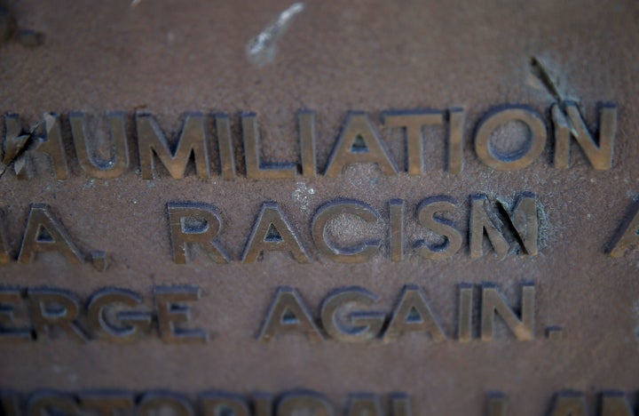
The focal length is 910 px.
Q: So how far away from us is the letter m at column 181, row 149 in this picture?
(A) 7 inches
(B) 11 inches
A: (B) 11 inches
Q: Is the letter m at column 181, row 149's width under 1.5 inches?
(A) No
(B) Yes
A: (B) Yes
